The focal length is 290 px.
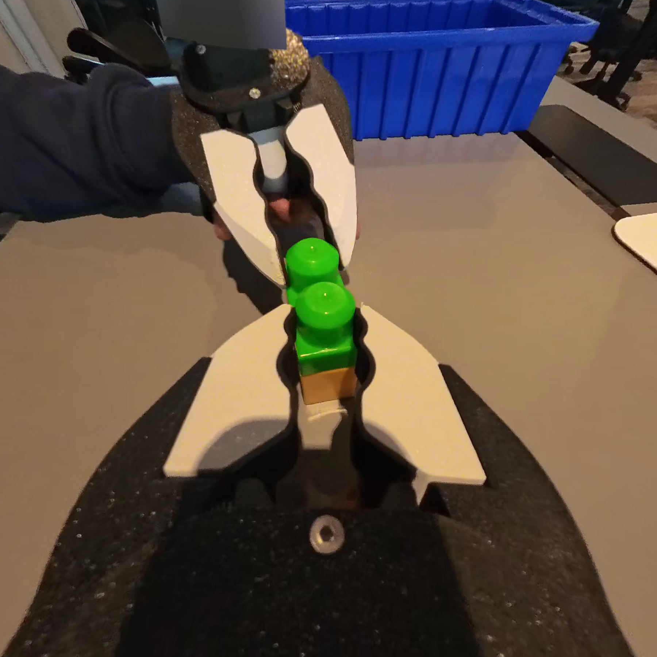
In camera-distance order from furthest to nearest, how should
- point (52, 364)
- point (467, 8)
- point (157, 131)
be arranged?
point (467, 8), point (157, 131), point (52, 364)

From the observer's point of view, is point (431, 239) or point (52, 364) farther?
point (431, 239)

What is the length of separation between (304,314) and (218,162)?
9.9 centimetres

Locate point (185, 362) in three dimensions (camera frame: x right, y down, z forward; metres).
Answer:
(-0.097, 0.023, 0.199)

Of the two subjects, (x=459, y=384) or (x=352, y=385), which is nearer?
(x=459, y=384)

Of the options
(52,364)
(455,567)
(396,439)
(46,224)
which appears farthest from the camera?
(46,224)

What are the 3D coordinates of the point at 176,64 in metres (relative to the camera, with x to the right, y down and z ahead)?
(-0.083, -0.144, 0.160)

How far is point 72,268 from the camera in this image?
0.26 metres

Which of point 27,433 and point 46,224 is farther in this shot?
point 46,224

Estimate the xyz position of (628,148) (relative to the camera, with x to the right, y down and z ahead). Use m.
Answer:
(0.363, -0.217, 0.362)

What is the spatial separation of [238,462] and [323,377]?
0.09 metres

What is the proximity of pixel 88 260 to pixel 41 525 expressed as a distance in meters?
0.21

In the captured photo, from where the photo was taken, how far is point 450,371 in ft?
0.30

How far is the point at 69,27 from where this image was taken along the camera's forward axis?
100.92 inches

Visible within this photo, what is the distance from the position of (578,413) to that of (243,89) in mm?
264

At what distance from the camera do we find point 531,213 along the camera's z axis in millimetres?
289

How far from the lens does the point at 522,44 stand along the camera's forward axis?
32.1cm

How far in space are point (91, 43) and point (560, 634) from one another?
62.0 centimetres

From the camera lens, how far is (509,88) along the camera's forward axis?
13.94 inches

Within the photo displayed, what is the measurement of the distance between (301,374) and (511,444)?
0.09 metres

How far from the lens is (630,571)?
0.13 meters

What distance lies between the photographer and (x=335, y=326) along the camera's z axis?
0.407 ft

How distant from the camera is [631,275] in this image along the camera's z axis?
238 mm
